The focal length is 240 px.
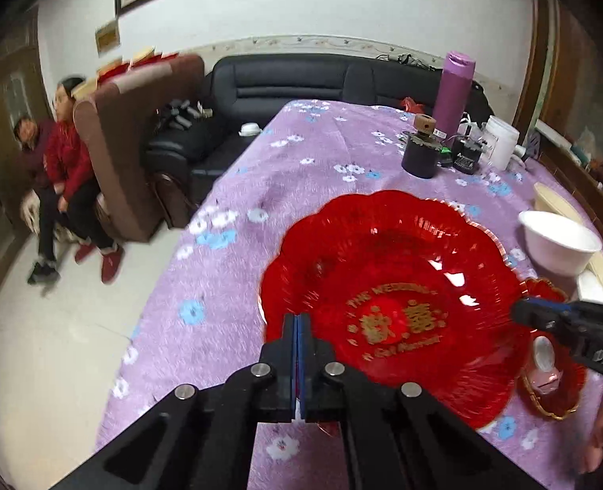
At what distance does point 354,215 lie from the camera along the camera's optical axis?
210mm

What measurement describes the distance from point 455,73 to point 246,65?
50.55 inches

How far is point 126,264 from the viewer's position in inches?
44.74

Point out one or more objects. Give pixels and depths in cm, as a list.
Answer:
- red scalloped plate [393, 302]: 18.7 cm

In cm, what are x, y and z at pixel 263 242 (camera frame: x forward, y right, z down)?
(22.6, -3.5, -0.3)

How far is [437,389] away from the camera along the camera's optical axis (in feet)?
0.42

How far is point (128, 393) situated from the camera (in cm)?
12.4

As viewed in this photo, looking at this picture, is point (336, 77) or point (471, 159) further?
point (336, 77)

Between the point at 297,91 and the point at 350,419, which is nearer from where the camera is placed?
the point at 350,419

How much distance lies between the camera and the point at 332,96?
1.20 m

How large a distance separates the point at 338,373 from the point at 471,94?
1.79 metres

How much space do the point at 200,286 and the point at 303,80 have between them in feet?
4.55

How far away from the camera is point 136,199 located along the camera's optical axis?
1.05 metres

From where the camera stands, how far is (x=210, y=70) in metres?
1.33

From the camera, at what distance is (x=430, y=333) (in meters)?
0.17

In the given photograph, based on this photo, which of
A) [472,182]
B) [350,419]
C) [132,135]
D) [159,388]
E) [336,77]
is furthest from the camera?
[336,77]

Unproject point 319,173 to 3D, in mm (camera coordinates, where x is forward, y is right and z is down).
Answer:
(314, 24, -95)
